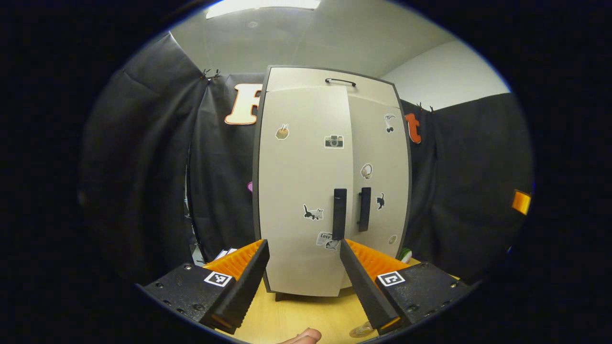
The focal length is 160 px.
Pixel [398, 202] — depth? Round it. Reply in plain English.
Its depth is about 0.42 m.
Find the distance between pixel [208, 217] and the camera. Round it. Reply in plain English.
Looks like 0.65 m.
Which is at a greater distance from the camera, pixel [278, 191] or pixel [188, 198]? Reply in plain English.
My answer is pixel [188, 198].
